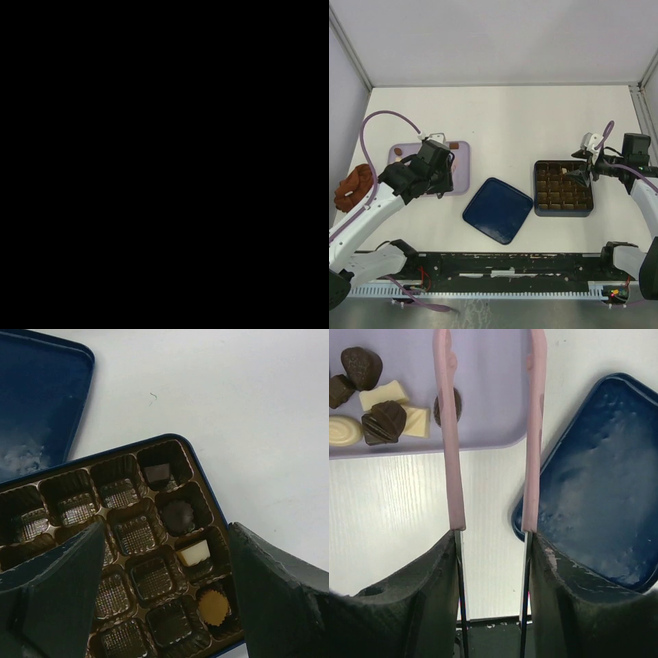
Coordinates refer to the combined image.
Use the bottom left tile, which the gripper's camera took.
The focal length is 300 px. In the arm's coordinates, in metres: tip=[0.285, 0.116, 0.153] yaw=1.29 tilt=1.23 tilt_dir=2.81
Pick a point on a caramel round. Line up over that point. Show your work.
Caramel round: pixel (213, 604)
Where the gripper would land: (147, 555)
Offset right in the image: about 0.060 m
Offset up in the image: about -0.038 m
Image right, in the arm's axes = (cos(yaw), sin(yaw)) = (cos(1.29), sin(1.29)) = (0.277, 0.961)
Image up, in the arm's axes = (-sin(yaw), cos(yaw)) = (-0.961, 0.277)
Move = offset right * image right + offset up * image up = 0.060 * (0.277, 0.961) + (-0.038) * (-0.961, 0.277) = (0.053, 0.047) m
Goal = tip + move = (0.285, 0.116) + (0.053, 0.047) = (0.338, 0.163) m
Distance to move = sqrt(0.053^2 + 0.047^2) = 0.071 m
Lined up to begin with (within 0.02 m)? 0.071 >= 0.02, so no
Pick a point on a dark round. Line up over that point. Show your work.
Dark round: pixel (176, 516)
Where the gripper would land: (147, 555)
Offset right in the image: about 0.029 m
Offset up in the image: about 0.040 m
Image right, in the arm's axes = (cos(yaw), sin(yaw)) = (cos(1.29), sin(1.29)) = (0.277, 0.961)
Image up, in the arm's axes = (-sin(yaw), cos(yaw)) = (-0.961, 0.277)
Move = offset right * image right + offset up * image up = 0.029 * (0.277, 0.961) + 0.040 * (-0.961, 0.277) = (-0.030, 0.039) m
Goal = tip + move = (0.285, 0.116) + (-0.030, 0.039) = (0.255, 0.155) m
Distance to move = sqrt((-0.030)^2 + 0.039^2) = 0.049 m
Lined up to begin with (within 0.02 m)? 0.049 >= 0.02, so no
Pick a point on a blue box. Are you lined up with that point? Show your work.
Blue box: pixel (137, 533)
Where the gripper would land: (147, 555)
Offset right in the image: about -0.008 m
Offset up in the image: about 0.023 m
Image right, in the arm's axes = (cos(yaw), sin(yaw)) = (cos(1.29), sin(1.29)) = (0.277, 0.961)
Image up, in the arm's axes = (-sin(yaw), cos(yaw)) = (-0.961, 0.277)
Move = offset right * image right + offset up * image up = -0.008 * (0.277, 0.961) + 0.023 * (-0.961, 0.277) = (-0.024, -0.001) m
Goal = tip + move = (0.285, 0.116) + (-0.024, -0.001) = (0.261, 0.115) m
Distance to move = sqrt((-0.024)^2 + (-0.001)^2) = 0.024 m
Lined up (within 0.02 m)? 0.024 >= 0.02, so no
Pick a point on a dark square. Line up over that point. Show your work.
Dark square: pixel (157, 473)
Where the gripper would land: (147, 555)
Offset right in the image: about 0.009 m
Offset up in the image: about 0.080 m
Image right, in the arm's axes = (cos(yaw), sin(yaw)) = (cos(1.29), sin(1.29)) = (0.277, 0.961)
Image up, in the arm's axes = (-sin(yaw), cos(yaw)) = (-0.961, 0.277)
Move = offset right * image right + offset up * image up = 0.009 * (0.277, 0.961) + 0.080 * (-0.961, 0.277) = (-0.074, 0.031) m
Goal = tip + move = (0.285, 0.116) + (-0.074, 0.031) = (0.211, 0.147) m
Distance to move = sqrt((-0.074)^2 + 0.031^2) = 0.080 m
Lined up to begin with (within 0.02 m)? 0.080 >= 0.02, so no
